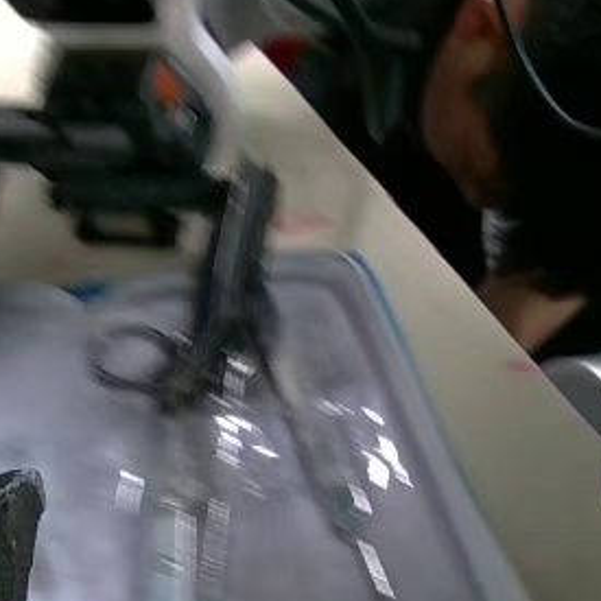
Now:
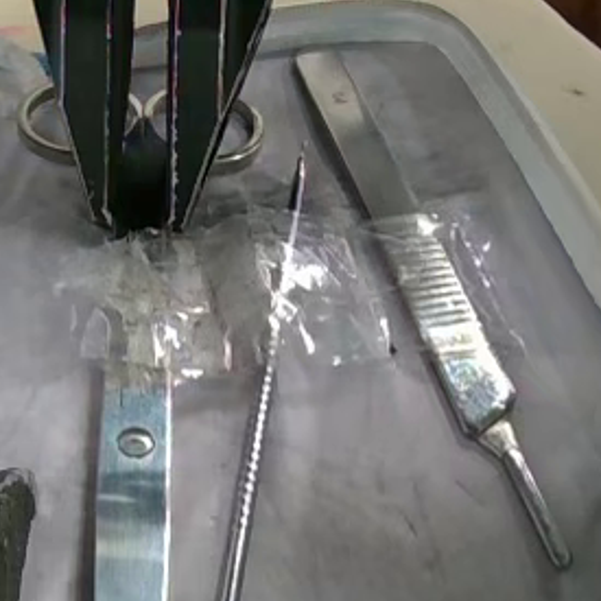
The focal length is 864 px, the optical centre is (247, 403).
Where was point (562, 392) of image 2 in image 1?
[394, 507]
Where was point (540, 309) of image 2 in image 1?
[388, 457]
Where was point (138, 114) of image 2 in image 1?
[145, 336]
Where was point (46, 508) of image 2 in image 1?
[96, 580]
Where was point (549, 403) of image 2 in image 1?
[385, 514]
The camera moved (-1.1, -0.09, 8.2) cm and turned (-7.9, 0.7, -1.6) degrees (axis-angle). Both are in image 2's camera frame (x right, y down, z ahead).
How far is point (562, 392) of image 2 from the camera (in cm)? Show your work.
Same point in image 1: (394, 507)
Lens distortion: small
Corrected for the turn = (394, 507) rotated by (7.9, -0.7, 1.6) degrees = (381, 391)
Parallax in x = 381 − 562 = -181 px
Pixels from centre = 381 − 247 = 134 px
Depth = (focal length × move right − pixels from centre × move ahead) ÷ parallax = (864 × (-1.1) − 134 × 8.2) ÷ (-181) = (-950.4 − 1098.8) ÷ (-181) = -2049.2 ÷ (-181) = 11.3 cm
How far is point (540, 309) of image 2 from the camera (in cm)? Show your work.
Same point in image 1: (388, 457)
Lens distortion: small
Corrected for the turn = (388, 457) rotated by (7.9, -0.7, 1.6) degrees = (377, 341)
Parallax in x = 377 − 540 = -163 px
Pixels from centre = 377 − 247 = 130 px
Depth = (focal length × move right − pixels from centre × move ahead) ÷ parallax = (864 × (-1.1) − 130 × 8.2) ÷ (-163) = (-950.4 − 1066) ÷ (-163) = -2016.4 ÷ (-163) = 12.4 cm
